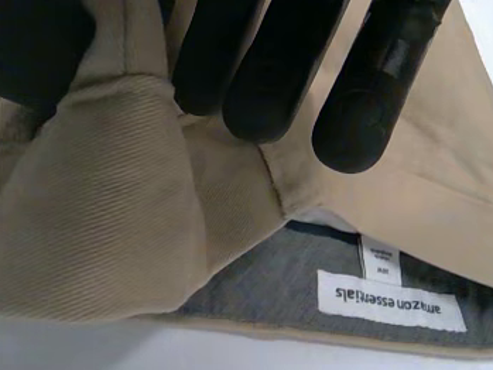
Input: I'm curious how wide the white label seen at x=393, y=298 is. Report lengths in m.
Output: 0.016 m.
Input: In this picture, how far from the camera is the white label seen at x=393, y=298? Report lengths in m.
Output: 0.227 m.
